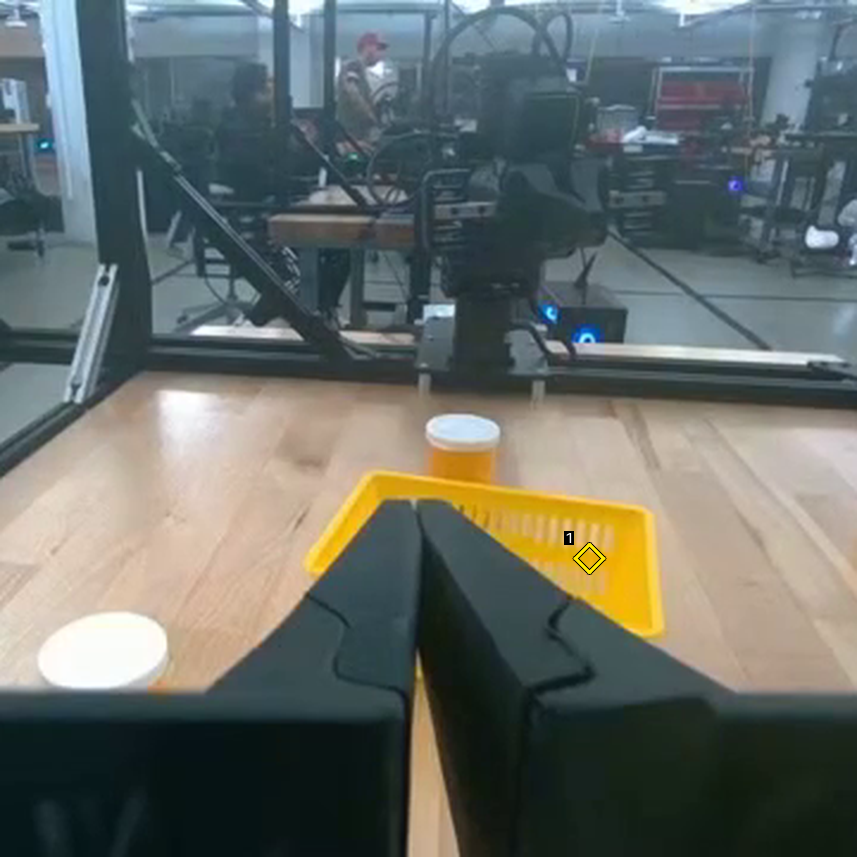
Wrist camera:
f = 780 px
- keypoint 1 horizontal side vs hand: right
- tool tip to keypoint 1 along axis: 25.6 cm
